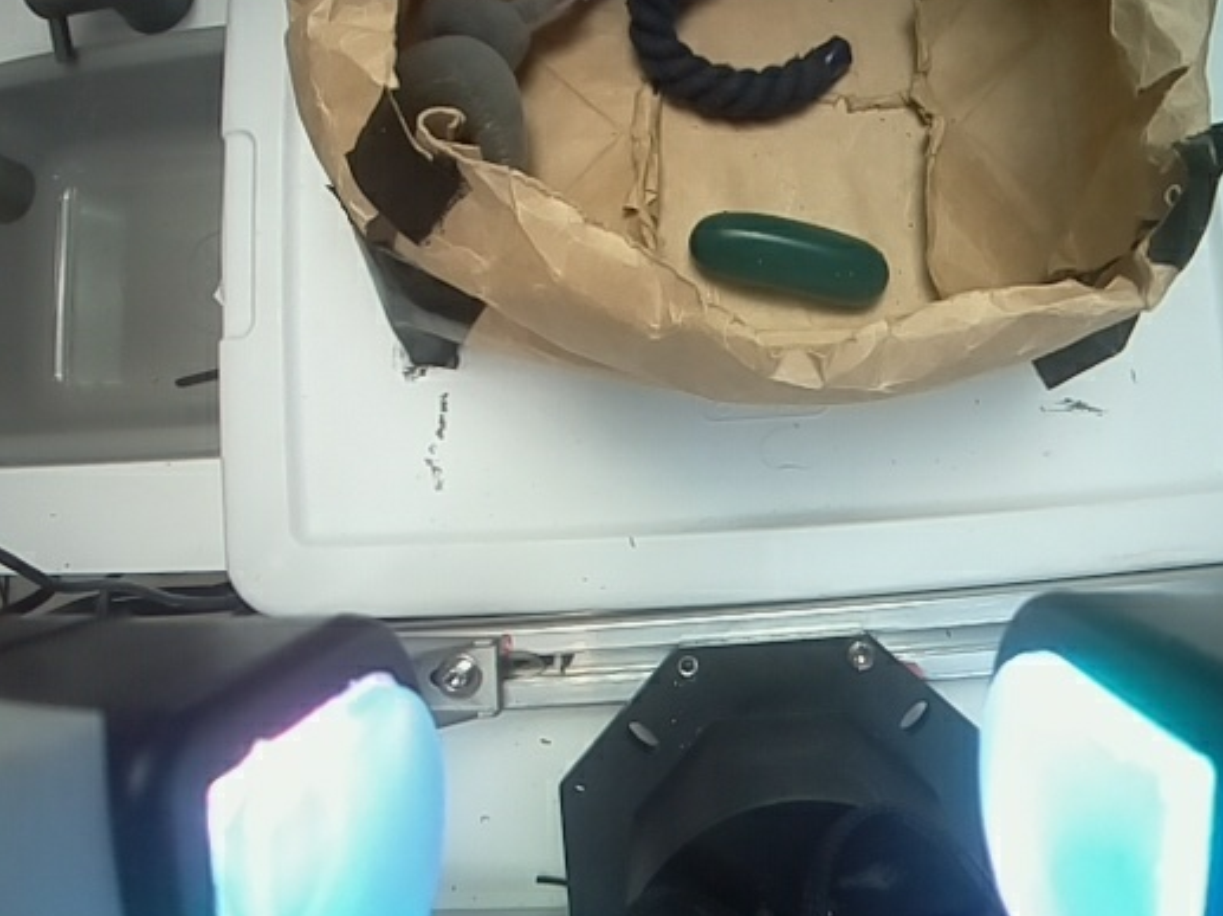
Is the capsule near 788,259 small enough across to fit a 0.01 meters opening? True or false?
False
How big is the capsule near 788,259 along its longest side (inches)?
2.8 inches
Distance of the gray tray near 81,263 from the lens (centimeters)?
30.7 centimeters
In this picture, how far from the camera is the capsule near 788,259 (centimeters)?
27.5 centimeters
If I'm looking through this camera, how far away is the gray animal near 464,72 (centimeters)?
25.9 centimeters
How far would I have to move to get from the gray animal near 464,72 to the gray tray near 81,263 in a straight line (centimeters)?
18.9 centimeters
